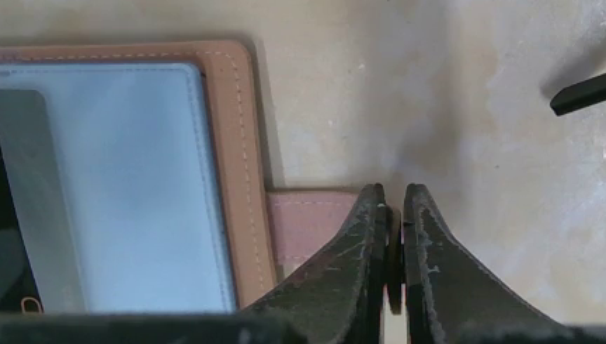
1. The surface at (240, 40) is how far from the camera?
~154 millimeters
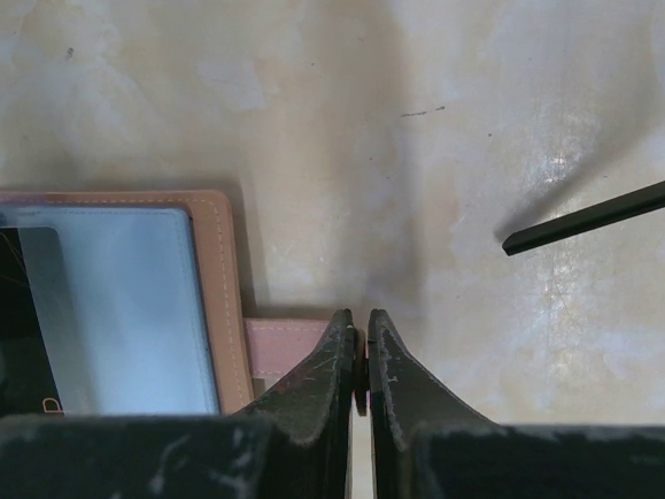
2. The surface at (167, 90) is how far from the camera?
~150 millimeters
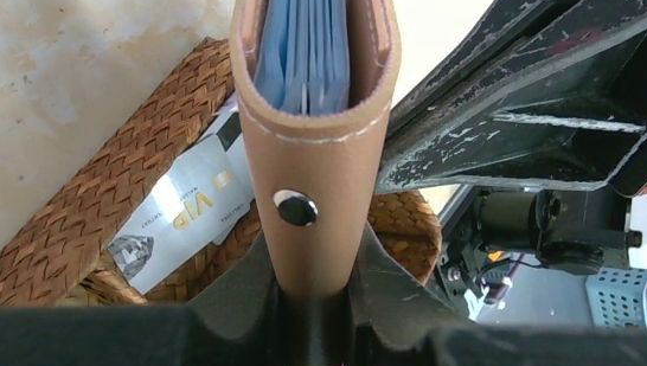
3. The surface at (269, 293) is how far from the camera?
~92 millimeters
